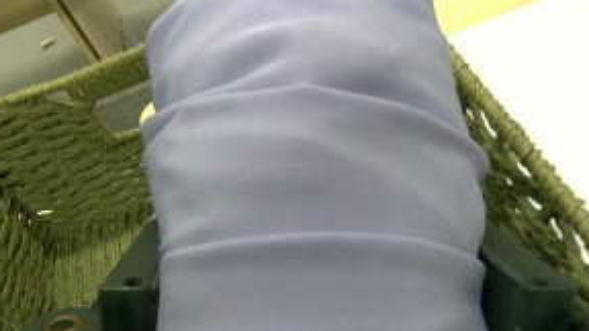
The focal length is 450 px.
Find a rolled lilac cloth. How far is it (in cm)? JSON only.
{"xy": [313, 219], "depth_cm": 6.7}
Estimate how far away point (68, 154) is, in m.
0.274
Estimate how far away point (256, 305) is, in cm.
6.4
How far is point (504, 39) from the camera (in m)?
0.338
